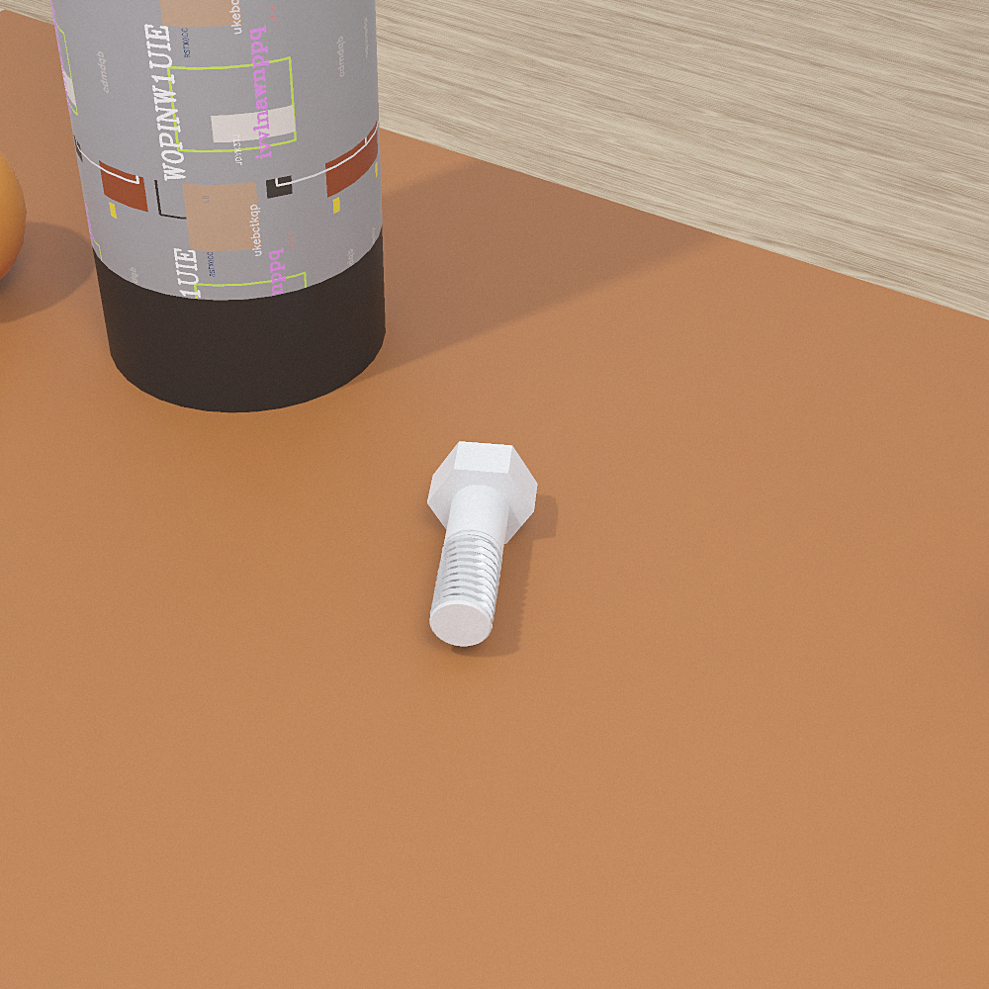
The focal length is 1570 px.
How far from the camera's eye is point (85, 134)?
0.43 metres

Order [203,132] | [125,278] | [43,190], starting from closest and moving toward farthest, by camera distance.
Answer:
[203,132], [125,278], [43,190]

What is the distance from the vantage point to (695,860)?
13.73 inches

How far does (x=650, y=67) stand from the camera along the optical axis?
92.95 inches

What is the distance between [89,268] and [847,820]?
1.038ft

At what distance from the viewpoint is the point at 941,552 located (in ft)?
1.41

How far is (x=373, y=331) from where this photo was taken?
487 millimetres

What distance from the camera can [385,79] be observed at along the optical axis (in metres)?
2.31

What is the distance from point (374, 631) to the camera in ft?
1.32

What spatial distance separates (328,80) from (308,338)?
79 millimetres

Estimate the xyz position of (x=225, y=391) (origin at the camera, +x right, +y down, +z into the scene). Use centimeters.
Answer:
(-8.0, -3.1, 46.6)

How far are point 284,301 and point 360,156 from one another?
4.6 centimetres

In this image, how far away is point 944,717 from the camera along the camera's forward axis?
38.3cm

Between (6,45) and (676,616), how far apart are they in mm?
423

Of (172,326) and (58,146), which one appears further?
(58,146)

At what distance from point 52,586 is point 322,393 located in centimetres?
10.7

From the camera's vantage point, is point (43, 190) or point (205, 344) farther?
point (43, 190)

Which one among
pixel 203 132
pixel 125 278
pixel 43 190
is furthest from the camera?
pixel 43 190

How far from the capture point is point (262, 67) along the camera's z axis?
40.4 cm

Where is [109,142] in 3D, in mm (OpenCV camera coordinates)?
(-104, -95, 424)

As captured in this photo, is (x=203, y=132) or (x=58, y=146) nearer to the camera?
(x=203, y=132)

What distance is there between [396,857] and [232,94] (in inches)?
7.81

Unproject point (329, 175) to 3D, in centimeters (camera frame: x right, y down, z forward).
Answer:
(-4.6, -8.8, 43.6)
